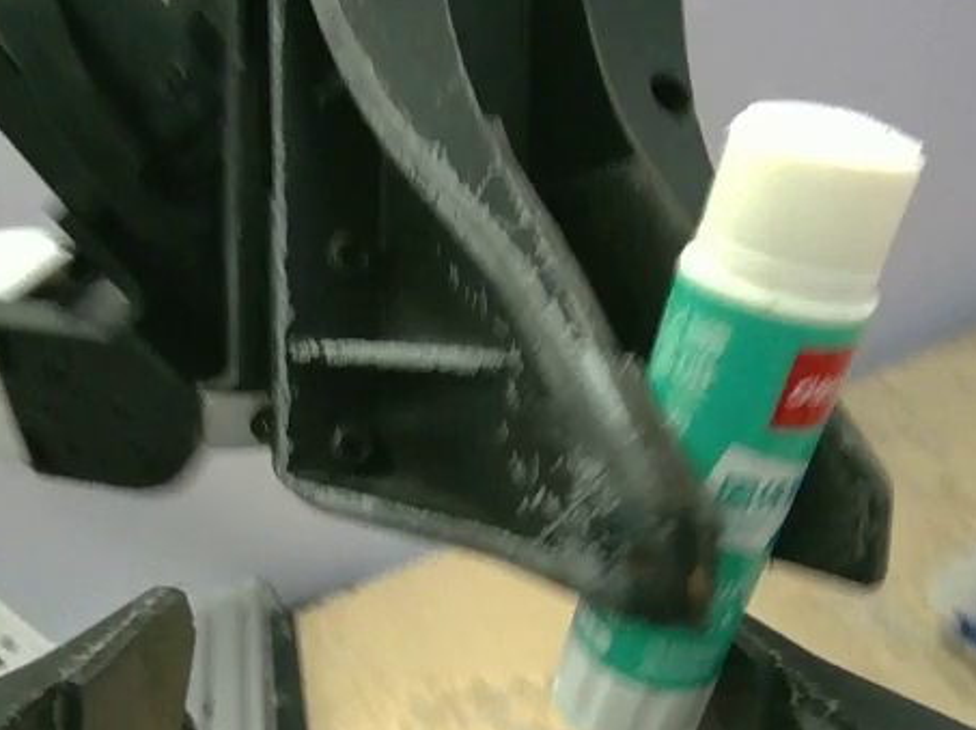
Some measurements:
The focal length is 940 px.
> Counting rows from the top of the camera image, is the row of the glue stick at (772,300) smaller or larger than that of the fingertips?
Smaller.
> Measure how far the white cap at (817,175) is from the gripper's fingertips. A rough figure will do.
4 inches.
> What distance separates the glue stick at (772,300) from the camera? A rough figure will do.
3 inches.
